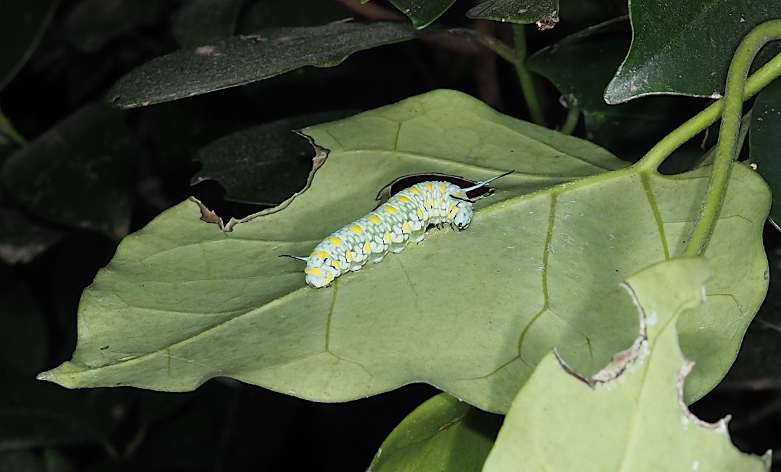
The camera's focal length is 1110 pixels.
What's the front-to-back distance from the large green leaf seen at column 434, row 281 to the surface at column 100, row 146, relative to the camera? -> 12 centimeters
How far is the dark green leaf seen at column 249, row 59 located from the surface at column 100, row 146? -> 11 centimeters
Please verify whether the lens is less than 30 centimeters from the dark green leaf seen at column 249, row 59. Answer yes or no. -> yes
